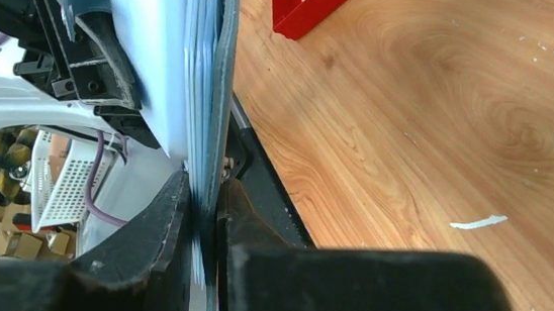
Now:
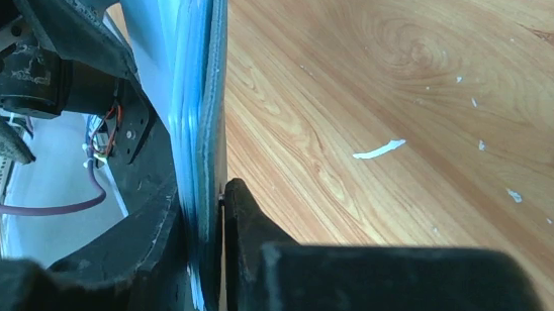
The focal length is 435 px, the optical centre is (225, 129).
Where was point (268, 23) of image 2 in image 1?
[376, 90]
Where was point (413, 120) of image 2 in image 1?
[518, 199]
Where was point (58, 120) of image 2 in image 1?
[152, 150]
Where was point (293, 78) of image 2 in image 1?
[395, 143]
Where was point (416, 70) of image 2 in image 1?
[524, 151]
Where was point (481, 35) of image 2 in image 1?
out of view
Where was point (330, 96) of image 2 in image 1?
[431, 165]
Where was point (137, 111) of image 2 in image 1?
[234, 153]
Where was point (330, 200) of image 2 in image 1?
hidden
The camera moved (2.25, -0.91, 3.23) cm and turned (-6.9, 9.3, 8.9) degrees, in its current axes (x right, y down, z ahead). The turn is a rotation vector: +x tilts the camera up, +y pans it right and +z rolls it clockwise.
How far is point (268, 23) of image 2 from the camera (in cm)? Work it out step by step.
In image 1: (376, 90)
Lens distortion: small
Without the rotation = (376, 90) rotated by (6.9, -9.3, -8.9) degrees = (291, 22)
Shift in x = 291 - 268 = 23 px
Pixels from centre = 291 - 225 = 66 px
Depth = (focal length * move right - pixels from centre * move ahead) / shift = (435 * 2.25 - 66 * 3.23) / 23 = (978.75 - 213.18) / 23 = 765.57 / 23 = 33.3 cm
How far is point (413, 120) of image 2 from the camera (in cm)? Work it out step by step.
In image 1: (518, 199)
Lens distortion: small
Without the rotation = (518, 199) rotated by (6.9, -9.3, -8.9) degrees = (426, 106)
Shift in y = 106 - 120 = -14 px
Pixels from centre = 106 - 129 = -23 px
Depth = (focal length * move down - pixels from centre * move ahead) / shift = (435 * (-0.91) - (-23) * 3.23) / (-14) = (-395.85 - (-74.29)) / (-14) = -321.56 / (-14) = 23.0 cm
